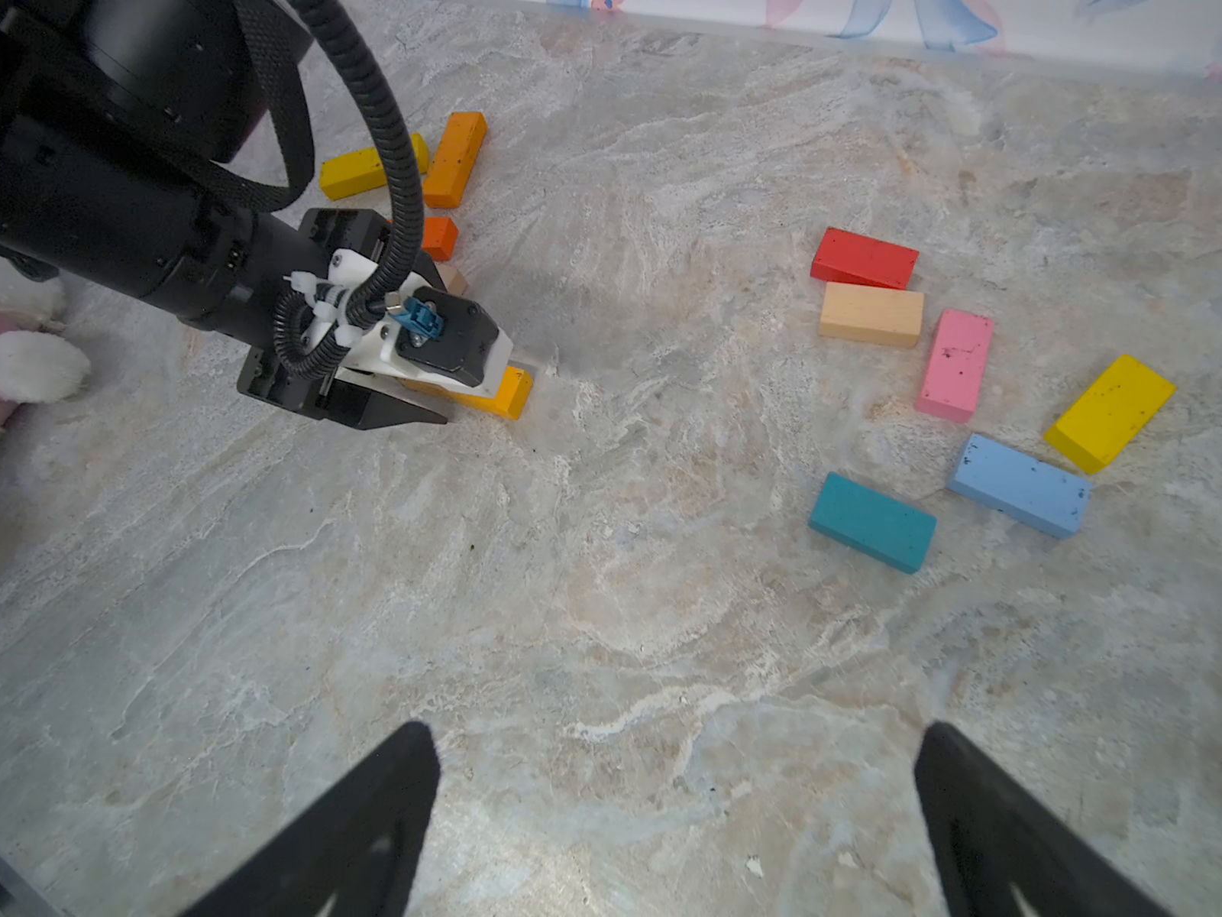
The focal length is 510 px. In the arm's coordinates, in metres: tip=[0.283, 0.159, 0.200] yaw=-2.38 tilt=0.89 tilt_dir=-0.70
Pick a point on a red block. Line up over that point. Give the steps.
Red block: at (853, 259)
Where the gripper would land: (732, 720)
Error right in the image ≈ 0.089 m
Error up in the image ≈ 0.255 m
Image right, in the arm's axes = (cos(yaw), sin(yaw)) = (cos(-2.38), sin(-2.38)) = (-0.724, -0.690)
Image up, in the arm's axes = (-sin(yaw), cos(yaw)) = (0.690, -0.724)
Move = error right * image right + error up * image up = 0.089 * (-0.724, -0.690) + 0.255 * (0.690, -0.724) = (0.112, -0.246) m
New position = tip + move = (0.283, 0.159) + (0.112, -0.246) = (0.395, -0.087) m
Length of the move = sqrt(0.112^2 + (-0.246)^2) = 0.270 m
Lined up to begin with (within 0.02 m)? 0.270 >= 0.02, so no
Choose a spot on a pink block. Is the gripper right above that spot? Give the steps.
Pink block: at (965, 332)
Where the gripper would land: (732, 720)
Error right in the image ≈ 0.147 m
Error up in the image ≈ 0.197 m
Image right, in the arm's axes = (cos(yaw), sin(yaw)) = (cos(-2.38), sin(-2.38)) = (-0.724, -0.690)
Image up, in the arm's axes = (-sin(yaw), cos(yaw)) = (0.690, -0.724)
Move = error right * image right + error up * image up = 0.147 * (-0.724, -0.690) + 0.197 * (0.690, -0.724) = (0.030, -0.244) m
New position = tip + move = (0.283, 0.159) + (0.030, -0.244) = (0.313, -0.085) m
Length of the move = sqrt(0.030^2 + (-0.244)^2) = 0.246 m
Lined up (within 0.02 m)? 0.246 >= 0.02, so no
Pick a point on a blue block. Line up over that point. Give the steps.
Blue block: at (874, 523)
Where the gripper would land: (732, 720)
Error right in the image ≈ 0.080 m
Error up in the image ≈ 0.090 m
Image right, in the arm's axes = (cos(yaw), sin(yaw)) = (cos(-2.38), sin(-2.38)) = (-0.724, -0.690)
Image up, in the arm's axes = (-sin(yaw), cos(yaw)) = (0.690, -0.724)
Move = error right * image right + error up * image up = 0.080 * (-0.724, -0.690) + 0.090 * (0.690, -0.724) = (0.004, -0.120) m
New position = tip + move = (0.283, 0.159) + (0.004, -0.120) = (0.287, 0.039) m
Length of the move = sqrt(0.004^2 + (-0.120)^2) = 0.120 m
Lined up to begin with (within 0.02 m)? 0.120 >= 0.02, so no
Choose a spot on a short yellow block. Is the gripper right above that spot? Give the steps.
Short yellow block: at (1103, 422)
Where the gripper would land: (732, 720)
Error right in the image ≈ 0.205 m
Error up in the image ≈ 0.137 m
Image right, in the arm's axes = (cos(yaw), sin(yaw)) = (cos(-2.38), sin(-2.38)) = (-0.724, -0.690)
Image up, in the arm's axes = (-sin(yaw), cos(yaw)) = (0.690, -0.724)
Move = error right * image right + error up * image up = 0.205 * (-0.724, -0.690) + 0.137 * (0.690, -0.724) = (-0.054, -0.241) m
New position = tip + move = (0.283, 0.159) + (-0.054, -0.241) = (0.229, -0.082) m
Length of the move = sqrt((-0.054)^2 + (-0.241)^2) = 0.247 m
Lined up (within 0.02 m)? 0.247 >= 0.02, so no
